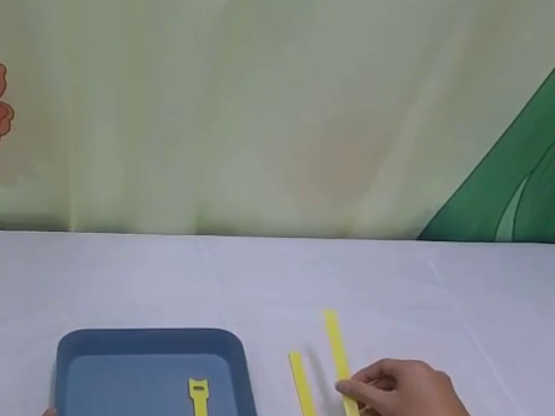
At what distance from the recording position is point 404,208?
0.82m

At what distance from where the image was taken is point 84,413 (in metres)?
0.50

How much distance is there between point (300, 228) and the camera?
80.1 centimetres

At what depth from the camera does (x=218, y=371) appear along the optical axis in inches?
22.51

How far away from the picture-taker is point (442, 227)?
85.5cm

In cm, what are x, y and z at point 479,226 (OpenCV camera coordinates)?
(26.0, 3.3, 85.0)

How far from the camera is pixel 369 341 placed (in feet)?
2.15

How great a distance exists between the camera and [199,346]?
22.29 inches

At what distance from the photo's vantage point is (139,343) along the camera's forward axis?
0.55m

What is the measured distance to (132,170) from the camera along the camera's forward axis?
68.4 cm

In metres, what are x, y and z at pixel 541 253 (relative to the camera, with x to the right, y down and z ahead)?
(0.340, 0.074, 0.859)
